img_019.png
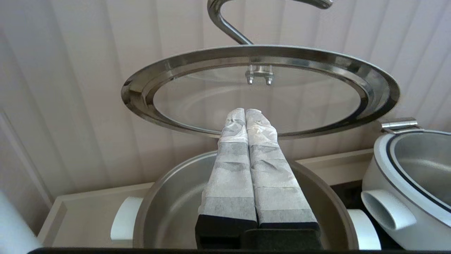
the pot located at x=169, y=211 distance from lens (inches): 16.7
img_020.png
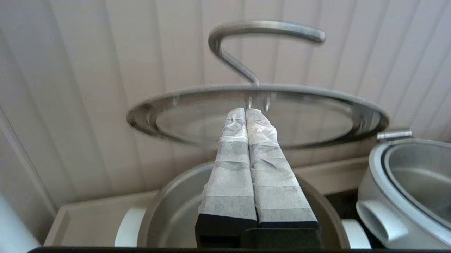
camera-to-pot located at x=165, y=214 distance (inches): 16.6
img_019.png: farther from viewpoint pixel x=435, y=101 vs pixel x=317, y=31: pixel x=435, y=101
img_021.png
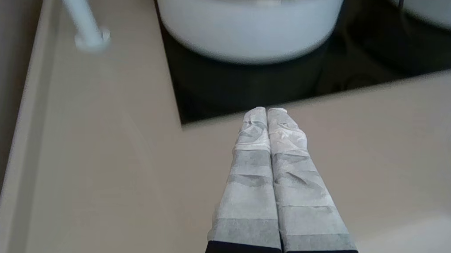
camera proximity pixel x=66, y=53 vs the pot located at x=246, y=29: pot located at x=246, y=29
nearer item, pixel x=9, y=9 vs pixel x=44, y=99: pixel x=44, y=99
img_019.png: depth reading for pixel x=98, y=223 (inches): 18.1
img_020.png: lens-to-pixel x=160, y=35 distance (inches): 15.2
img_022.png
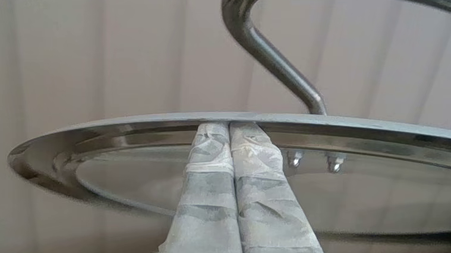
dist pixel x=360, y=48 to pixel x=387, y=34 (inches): 1.2
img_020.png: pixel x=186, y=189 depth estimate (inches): 18.1
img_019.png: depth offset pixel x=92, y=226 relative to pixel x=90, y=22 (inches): 3.7
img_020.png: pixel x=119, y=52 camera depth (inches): 15.3
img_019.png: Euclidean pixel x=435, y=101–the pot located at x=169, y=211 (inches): 27.5
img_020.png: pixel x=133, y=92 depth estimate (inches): 17.2
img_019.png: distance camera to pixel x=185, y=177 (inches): 17.5
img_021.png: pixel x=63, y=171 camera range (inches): 14.2
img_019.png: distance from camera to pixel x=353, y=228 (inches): 12.6
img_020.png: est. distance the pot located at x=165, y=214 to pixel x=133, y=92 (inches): 9.3
